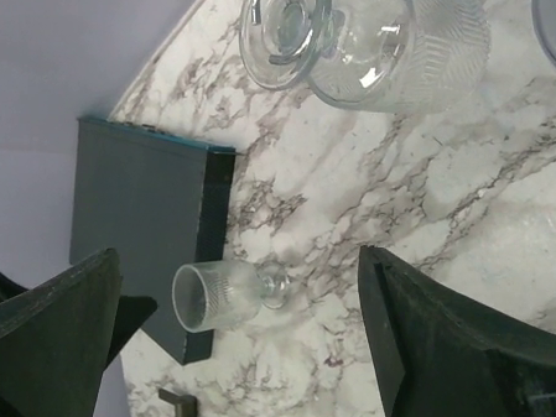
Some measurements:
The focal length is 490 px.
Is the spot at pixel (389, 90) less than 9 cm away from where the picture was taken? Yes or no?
no

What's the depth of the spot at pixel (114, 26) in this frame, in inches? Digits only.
27

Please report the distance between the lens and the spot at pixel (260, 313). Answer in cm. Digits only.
58

